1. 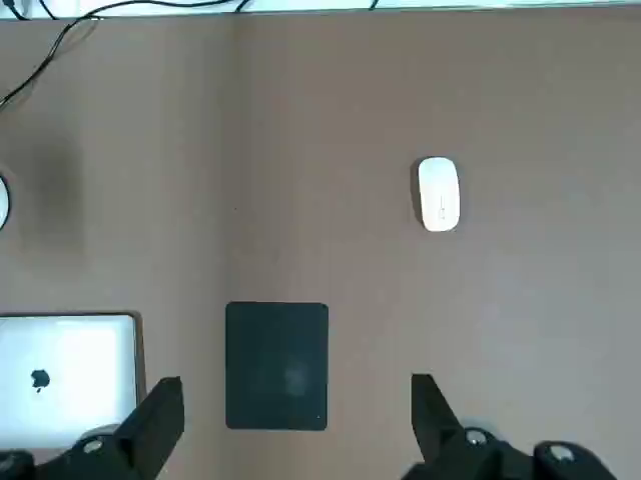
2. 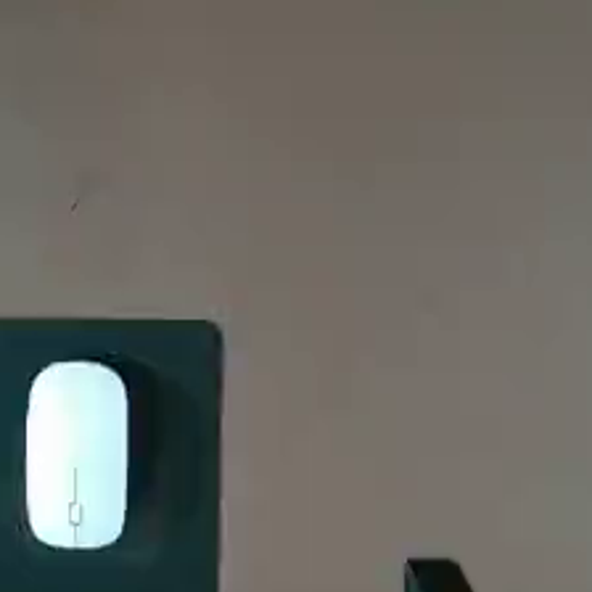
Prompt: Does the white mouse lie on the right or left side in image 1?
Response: right

